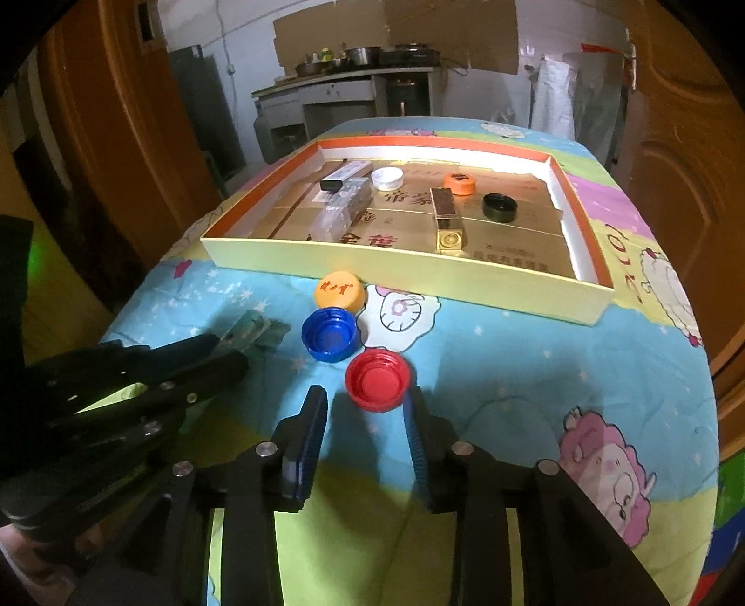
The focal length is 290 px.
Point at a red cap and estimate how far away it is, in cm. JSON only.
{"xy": [376, 379], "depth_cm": 13.6}
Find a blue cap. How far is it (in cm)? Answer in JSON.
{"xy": [329, 329], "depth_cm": 16.3}
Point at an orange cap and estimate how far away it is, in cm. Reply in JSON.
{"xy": [461, 183], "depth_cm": 22.6}
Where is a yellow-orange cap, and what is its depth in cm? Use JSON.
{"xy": [340, 289], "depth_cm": 16.8}
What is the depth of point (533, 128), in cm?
100.7
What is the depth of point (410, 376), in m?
0.140
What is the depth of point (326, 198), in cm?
26.2
